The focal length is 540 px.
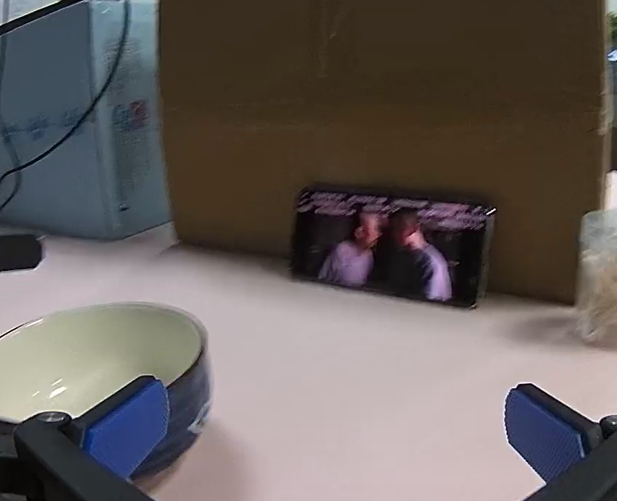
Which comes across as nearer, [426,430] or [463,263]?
[426,430]

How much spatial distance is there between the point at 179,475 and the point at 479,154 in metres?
0.295

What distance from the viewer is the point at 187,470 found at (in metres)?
0.232

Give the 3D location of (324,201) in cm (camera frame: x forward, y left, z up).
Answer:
(45.3, -1.3, 4.1)

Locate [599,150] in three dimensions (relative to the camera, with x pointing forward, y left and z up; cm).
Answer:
(32.8, -19.8, 6.9)

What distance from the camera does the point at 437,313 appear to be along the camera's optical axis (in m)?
0.384

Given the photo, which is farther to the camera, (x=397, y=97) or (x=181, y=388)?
(x=397, y=97)

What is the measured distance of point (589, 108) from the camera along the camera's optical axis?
32.4 cm

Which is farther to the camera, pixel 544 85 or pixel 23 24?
pixel 23 24

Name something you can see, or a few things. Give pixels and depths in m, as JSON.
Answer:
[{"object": "glossy phone", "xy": [394, 246], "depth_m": 0.416}, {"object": "pink table", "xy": [374, 395], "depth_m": 0.287}, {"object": "round bowl", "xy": [87, 369], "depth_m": 0.278}]

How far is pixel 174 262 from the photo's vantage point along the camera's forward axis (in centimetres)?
53.3

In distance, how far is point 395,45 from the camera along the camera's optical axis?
1.285ft

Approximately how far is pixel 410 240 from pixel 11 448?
35.5cm

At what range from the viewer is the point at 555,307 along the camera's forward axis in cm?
37.3

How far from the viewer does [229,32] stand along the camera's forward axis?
1.552ft

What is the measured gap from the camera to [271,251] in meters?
0.521

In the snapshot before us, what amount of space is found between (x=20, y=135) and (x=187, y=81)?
0.312 m

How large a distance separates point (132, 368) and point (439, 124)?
273 mm
